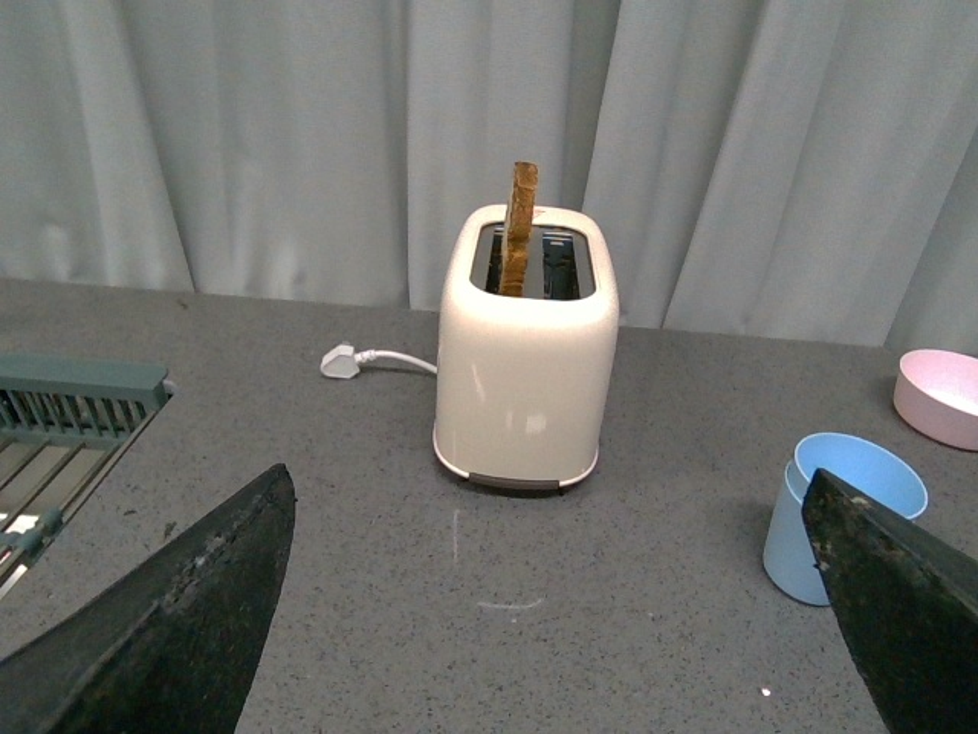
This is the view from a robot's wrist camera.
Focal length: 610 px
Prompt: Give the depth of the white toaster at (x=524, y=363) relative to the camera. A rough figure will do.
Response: roughly 16 inches

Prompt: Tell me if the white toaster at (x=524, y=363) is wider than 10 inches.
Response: nope

